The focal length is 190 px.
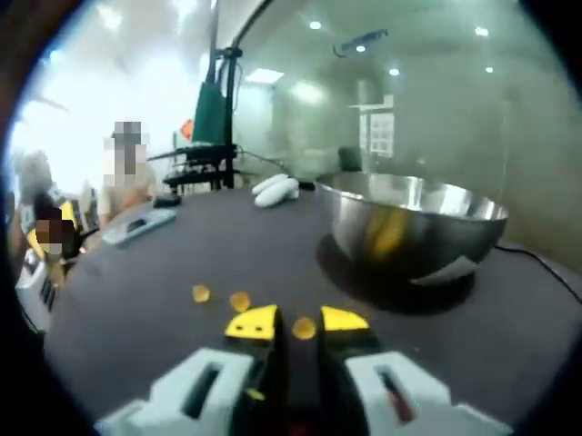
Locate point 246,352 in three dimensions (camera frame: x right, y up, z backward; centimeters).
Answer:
(-2.1, -5.4, -6.2)

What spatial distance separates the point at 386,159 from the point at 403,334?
1.612ft

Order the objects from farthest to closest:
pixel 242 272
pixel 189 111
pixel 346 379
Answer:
pixel 189 111 > pixel 242 272 > pixel 346 379

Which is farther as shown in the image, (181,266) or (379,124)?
(379,124)

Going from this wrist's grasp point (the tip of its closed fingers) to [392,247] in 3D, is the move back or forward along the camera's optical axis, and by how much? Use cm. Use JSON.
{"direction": "back", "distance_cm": 2.2}

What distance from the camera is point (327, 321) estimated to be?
0.298ft

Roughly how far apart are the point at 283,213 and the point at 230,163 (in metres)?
0.549

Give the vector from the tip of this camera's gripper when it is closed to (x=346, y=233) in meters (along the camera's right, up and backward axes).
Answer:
(0.023, 0.045, -0.008)

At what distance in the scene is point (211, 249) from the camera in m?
0.228

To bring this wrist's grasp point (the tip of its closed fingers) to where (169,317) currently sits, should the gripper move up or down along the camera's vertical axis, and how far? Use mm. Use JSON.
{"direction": "down", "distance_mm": 24}

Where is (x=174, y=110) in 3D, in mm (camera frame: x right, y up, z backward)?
(-2569, 2238, -2818)

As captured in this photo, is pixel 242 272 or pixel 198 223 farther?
pixel 198 223

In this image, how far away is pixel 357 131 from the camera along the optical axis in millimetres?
543

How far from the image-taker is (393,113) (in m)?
0.417

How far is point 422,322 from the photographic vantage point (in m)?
0.110

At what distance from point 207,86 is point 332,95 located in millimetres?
483

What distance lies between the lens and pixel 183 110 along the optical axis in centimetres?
292.7

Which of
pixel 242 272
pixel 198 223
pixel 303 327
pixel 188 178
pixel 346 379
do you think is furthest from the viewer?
pixel 188 178

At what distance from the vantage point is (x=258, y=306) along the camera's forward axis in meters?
0.140

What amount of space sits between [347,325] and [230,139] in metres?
0.852

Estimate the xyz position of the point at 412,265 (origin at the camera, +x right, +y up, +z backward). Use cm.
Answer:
(7.2, -3.0, -10.4)

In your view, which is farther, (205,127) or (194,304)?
(205,127)

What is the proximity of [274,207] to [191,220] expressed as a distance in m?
0.178

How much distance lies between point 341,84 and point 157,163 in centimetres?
380.0

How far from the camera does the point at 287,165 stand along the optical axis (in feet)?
3.116

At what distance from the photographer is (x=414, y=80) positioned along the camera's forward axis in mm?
323

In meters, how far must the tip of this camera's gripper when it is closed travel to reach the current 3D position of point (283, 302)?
0.033
